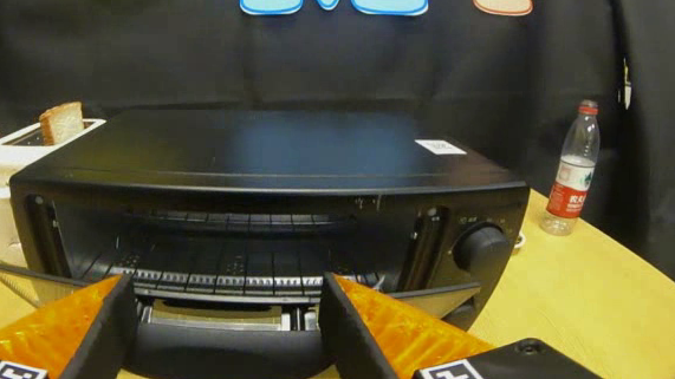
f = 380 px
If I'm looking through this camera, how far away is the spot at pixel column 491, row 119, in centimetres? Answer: 76.0 cm
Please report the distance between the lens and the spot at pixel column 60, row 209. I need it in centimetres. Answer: 17.7 cm
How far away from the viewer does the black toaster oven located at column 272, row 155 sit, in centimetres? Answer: 24.2 cm
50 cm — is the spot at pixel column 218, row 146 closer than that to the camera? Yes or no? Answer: yes
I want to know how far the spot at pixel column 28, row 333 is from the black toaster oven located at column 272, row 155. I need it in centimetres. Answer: 18.8 cm
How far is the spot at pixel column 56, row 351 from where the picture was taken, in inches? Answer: 2.9 in
